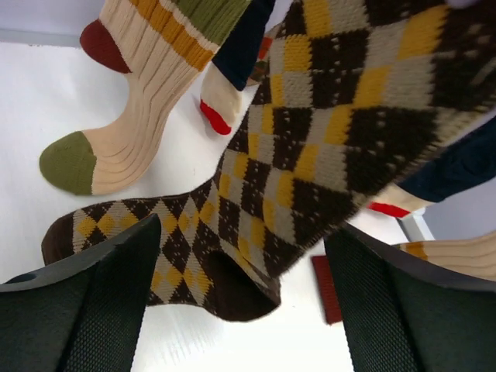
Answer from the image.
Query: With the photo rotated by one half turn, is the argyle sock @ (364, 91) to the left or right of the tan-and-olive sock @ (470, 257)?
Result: right
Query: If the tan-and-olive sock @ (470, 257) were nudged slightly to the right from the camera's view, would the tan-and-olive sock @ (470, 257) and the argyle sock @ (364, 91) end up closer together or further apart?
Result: further apart
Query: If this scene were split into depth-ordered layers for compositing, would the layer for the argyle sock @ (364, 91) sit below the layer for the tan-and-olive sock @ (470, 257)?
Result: no
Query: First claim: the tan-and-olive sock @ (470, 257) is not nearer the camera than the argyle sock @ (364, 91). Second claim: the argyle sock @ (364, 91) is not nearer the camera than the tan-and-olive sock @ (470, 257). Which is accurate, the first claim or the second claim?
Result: the first claim
